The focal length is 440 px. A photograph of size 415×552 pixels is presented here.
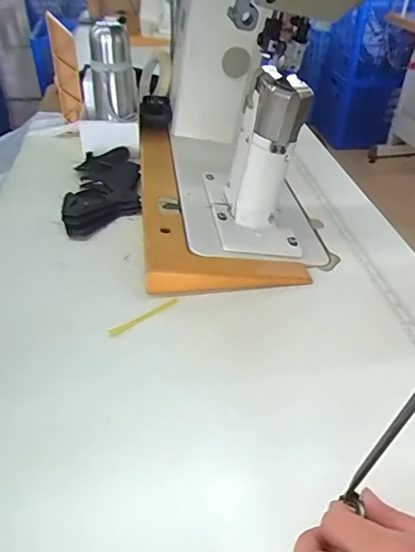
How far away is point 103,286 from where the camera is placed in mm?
487

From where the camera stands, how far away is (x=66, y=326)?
0.46m

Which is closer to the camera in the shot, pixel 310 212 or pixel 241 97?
pixel 310 212

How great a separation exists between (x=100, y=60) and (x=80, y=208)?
0.887 ft

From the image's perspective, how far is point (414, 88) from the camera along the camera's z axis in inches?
95.67

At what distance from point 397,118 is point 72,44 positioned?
2.20 m

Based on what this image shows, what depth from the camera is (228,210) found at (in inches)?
22.88

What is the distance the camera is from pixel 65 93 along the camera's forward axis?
0.79 meters

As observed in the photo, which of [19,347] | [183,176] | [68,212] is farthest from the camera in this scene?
[183,176]

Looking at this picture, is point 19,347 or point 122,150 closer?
point 19,347

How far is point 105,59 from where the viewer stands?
674mm

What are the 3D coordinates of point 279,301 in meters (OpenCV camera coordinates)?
(0.080, 0.029, 0.494)

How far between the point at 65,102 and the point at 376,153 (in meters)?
2.31

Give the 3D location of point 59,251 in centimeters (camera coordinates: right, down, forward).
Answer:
(-17.9, -2.9, 53.2)

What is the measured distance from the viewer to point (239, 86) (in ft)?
2.47

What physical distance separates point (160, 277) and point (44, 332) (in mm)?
133

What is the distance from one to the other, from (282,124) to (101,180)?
28.9 centimetres

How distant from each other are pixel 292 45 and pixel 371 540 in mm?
442

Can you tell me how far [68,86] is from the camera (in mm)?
779

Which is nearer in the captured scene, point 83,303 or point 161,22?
point 83,303

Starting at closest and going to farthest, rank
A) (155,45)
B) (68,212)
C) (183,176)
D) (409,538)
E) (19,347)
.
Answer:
(409,538), (19,347), (68,212), (183,176), (155,45)

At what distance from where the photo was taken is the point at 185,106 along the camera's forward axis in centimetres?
73.8

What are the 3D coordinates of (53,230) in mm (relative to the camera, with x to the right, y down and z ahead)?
(-199, -59, 573)
